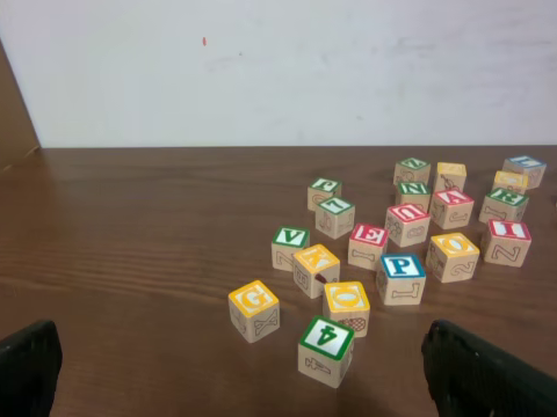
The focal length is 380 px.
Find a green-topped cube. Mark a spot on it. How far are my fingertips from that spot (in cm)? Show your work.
Where the fingertips would meet: at (234, 342), depth ≈ 9.5 cm
Green-topped cube: at (326, 341), depth ≈ 25.4 cm
Ahead = object depth - fingertip depth = 25.4 - 9.5 = 15.9 cm
Right of the fingertips ≈ 6.1 cm
Down from the fingertips ≈ 5.6 cm
Distance = √(ahead² + right² + down²) = √(15.9² + 6.1² + 5.6²) = 17.9 cm
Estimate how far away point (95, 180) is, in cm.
57.4
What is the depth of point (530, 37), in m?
0.479
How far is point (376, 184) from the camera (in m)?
0.483
